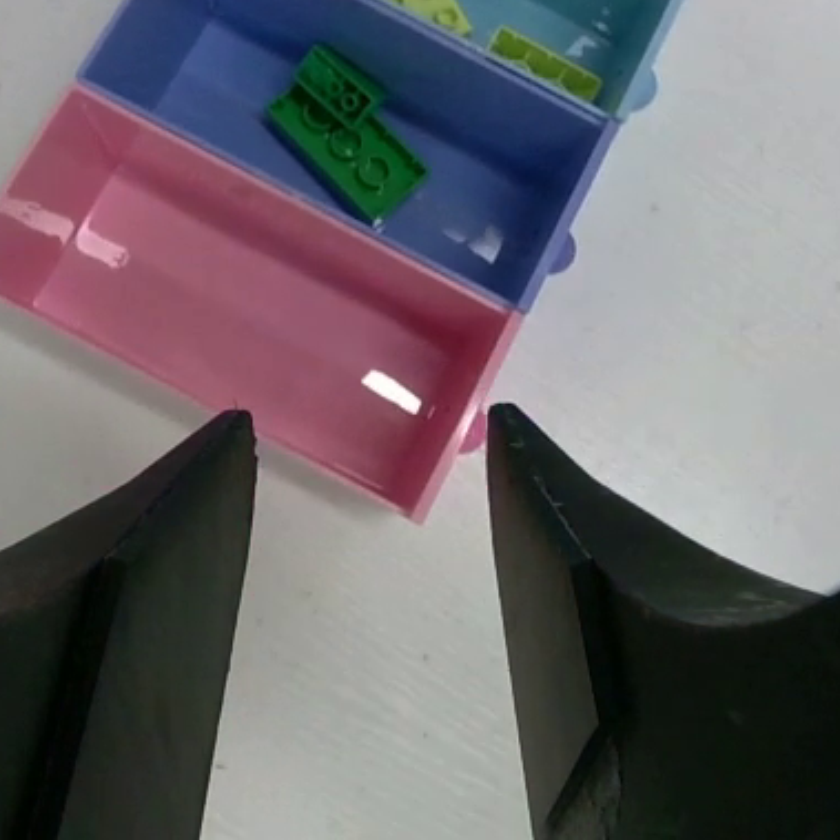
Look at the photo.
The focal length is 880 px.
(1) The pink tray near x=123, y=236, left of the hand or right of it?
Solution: Left
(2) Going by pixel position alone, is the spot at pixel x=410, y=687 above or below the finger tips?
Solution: Below
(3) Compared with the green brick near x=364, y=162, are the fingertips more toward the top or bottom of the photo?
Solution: Bottom
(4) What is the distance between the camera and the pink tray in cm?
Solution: 34.5 centimeters
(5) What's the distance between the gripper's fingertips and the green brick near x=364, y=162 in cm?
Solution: 21.1 centimeters
